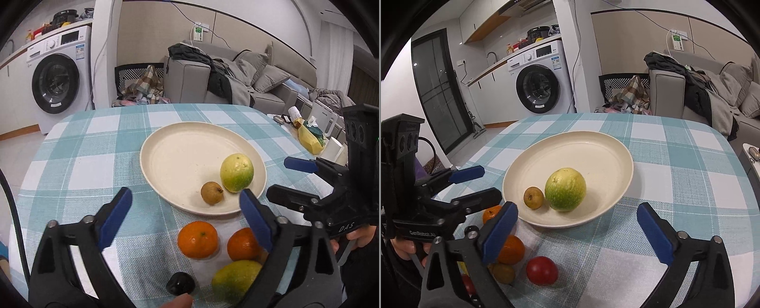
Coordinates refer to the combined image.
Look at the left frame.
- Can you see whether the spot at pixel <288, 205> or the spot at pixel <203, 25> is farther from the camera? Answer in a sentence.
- For the spot at pixel <288, 205> versus the spot at pixel <203, 25>, the deeper object is the spot at pixel <203, 25>.
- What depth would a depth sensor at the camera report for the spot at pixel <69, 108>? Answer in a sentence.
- Looking through the camera, the spot at pixel <69, 108> is about 0.789 metres away.
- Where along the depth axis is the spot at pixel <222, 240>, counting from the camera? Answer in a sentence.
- The range from the camera to the spot at pixel <222, 240> is 0.141 metres.
